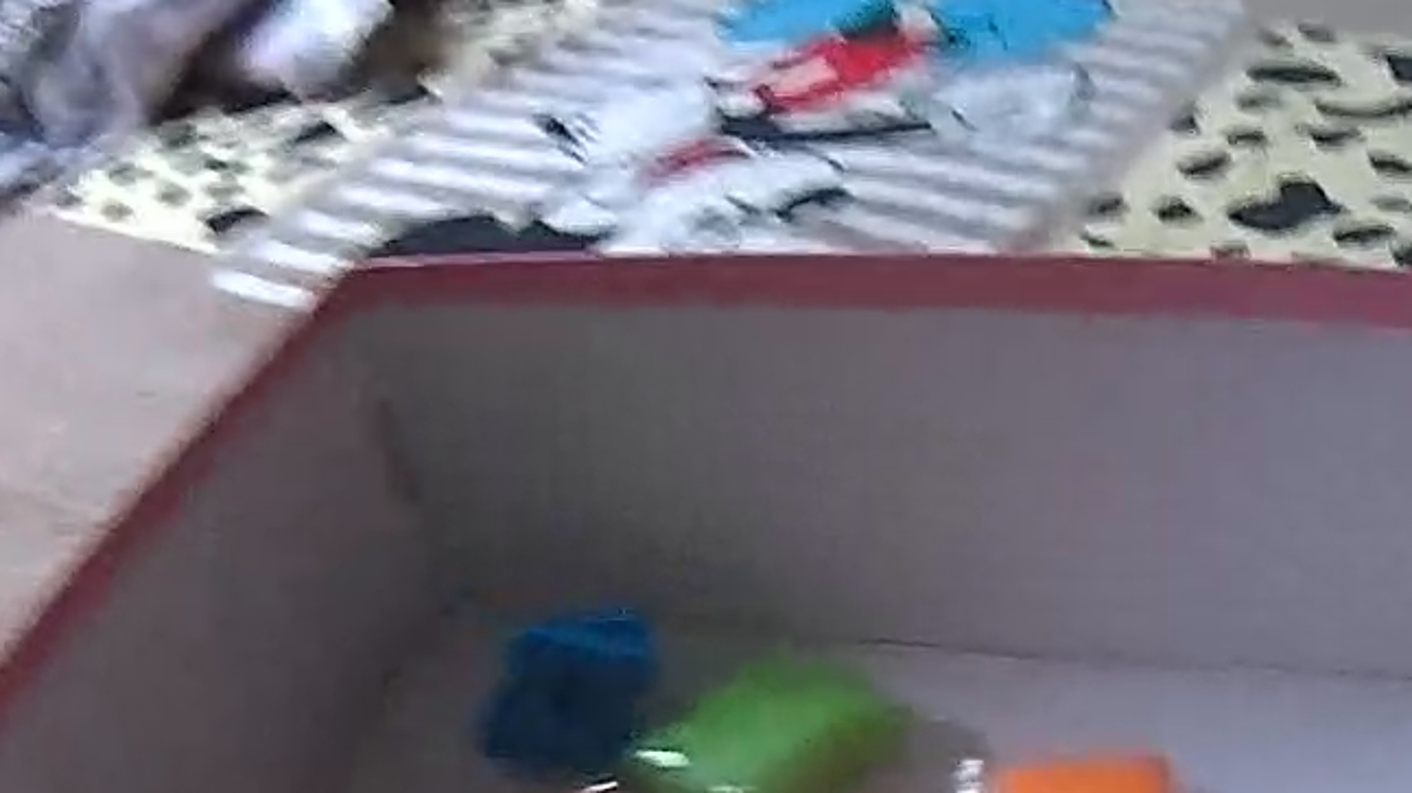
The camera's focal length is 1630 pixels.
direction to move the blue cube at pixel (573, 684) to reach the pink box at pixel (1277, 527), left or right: right
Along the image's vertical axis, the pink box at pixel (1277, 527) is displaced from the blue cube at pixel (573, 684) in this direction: up.
